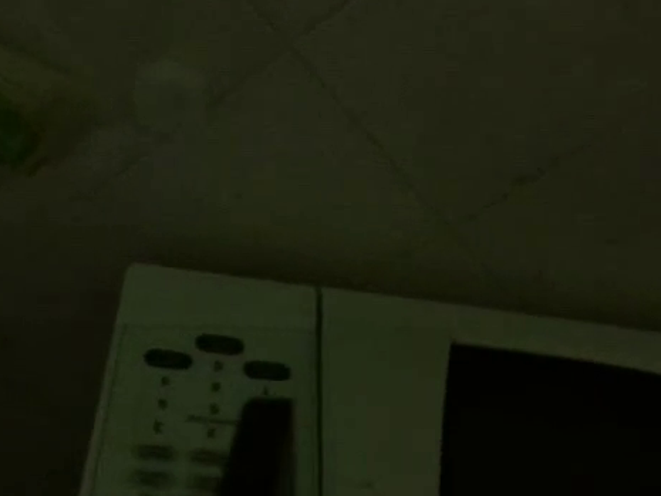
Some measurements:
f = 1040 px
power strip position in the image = no power strip in this image
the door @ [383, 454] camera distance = 39 cm
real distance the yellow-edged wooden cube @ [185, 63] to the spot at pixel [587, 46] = no yellow-edged wooden cube visible
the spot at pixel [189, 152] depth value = 44 cm
